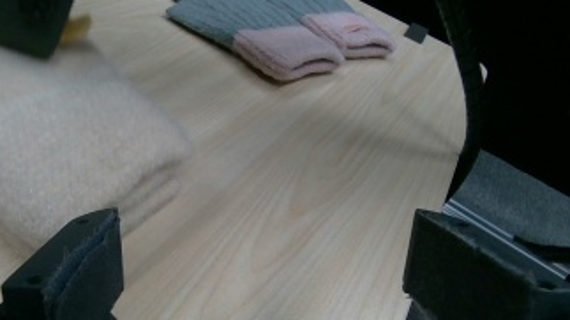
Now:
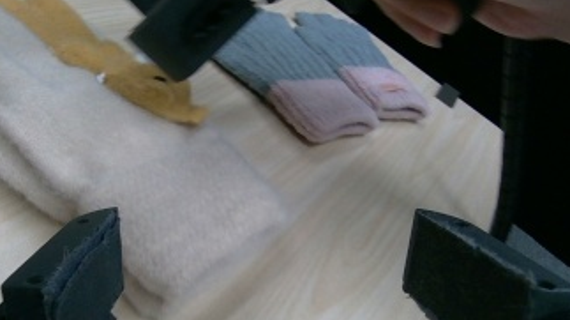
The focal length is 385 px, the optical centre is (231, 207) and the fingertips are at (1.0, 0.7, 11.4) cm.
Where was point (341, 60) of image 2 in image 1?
[303, 11]
